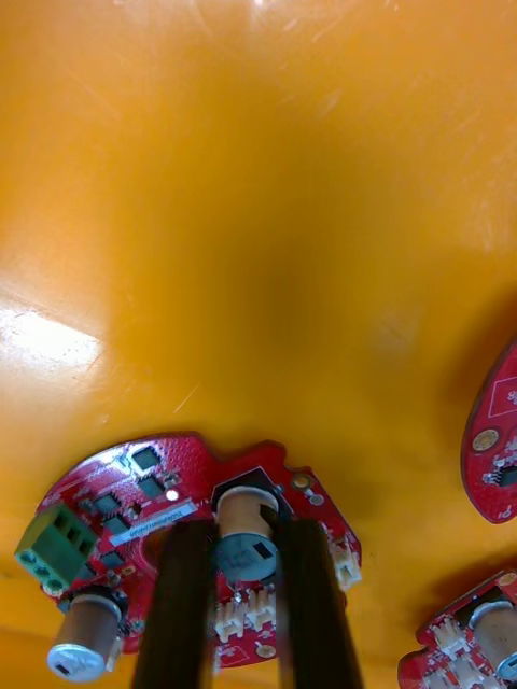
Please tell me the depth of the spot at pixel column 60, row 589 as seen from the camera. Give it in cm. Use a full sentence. The distance from the camera to the spot at pixel column 60, row 589 is 10.4 cm.
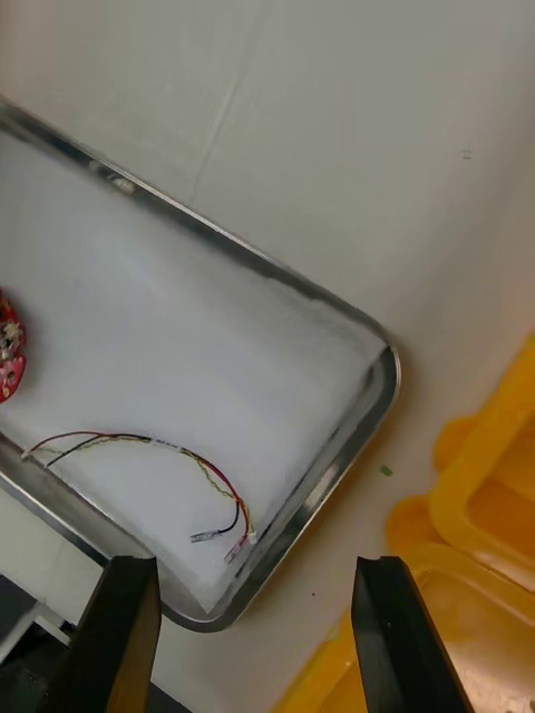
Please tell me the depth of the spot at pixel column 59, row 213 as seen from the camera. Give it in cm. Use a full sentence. The distance from the camera to the spot at pixel column 59, row 213 is 30.7 cm.
